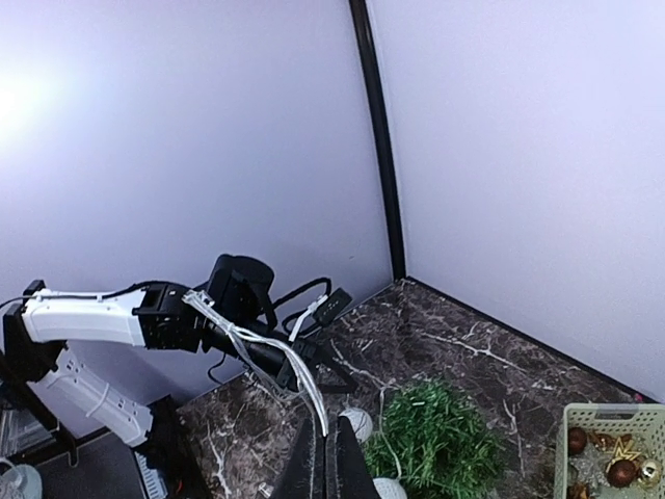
Operator: I'm trying to figure out if the spot at pixel x=114, y=46 or the spot at pixel x=143, y=395 is closer to the camera. Which? Reply in plain English.
Robot: Comparing the spot at pixel x=114, y=46 and the spot at pixel x=143, y=395, the smaller distance from the camera belongs to the spot at pixel x=114, y=46.
Operator: Depth estimate for the spot at pixel x=421, y=263, please. Reply in plain English.
Robot: From where the picture was taken, the spot at pixel x=421, y=263 is about 97.1 centimeters away.
Operator: Camera distance of the spot at pixel x=208, y=385? Reply in plain English.
Robot: Seen from the camera, the spot at pixel x=208, y=385 lies at a depth of 79.6 centimeters.
Operator: From where the camera stands, is the spot at pixel x=83, y=250 or the spot at pixel x=468, y=143 closer? Reply in plain English.
Robot: Depth-wise, of the spot at pixel x=83, y=250 and the spot at pixel x=468, y=143, the nearer is the spot at pixel x=83, y=250.
Operator: How far is the spot at pixel x=256, y=454 from me, looking through this camera? Reply in plain English.
Robot: The spot at pixel x=256, y=454 appears at a camera distance of 58.9 centimeters.
Operator: I need the actual distance from the spot at pixel x=114, y=46 to the spot at pixel x=143, y=395, not the on-screen one. Reply in plain English.
Robot: The spot at pixel x=114, y=46 and the spot at pixel x=143, y=395 are 73.7 centimeters apart.
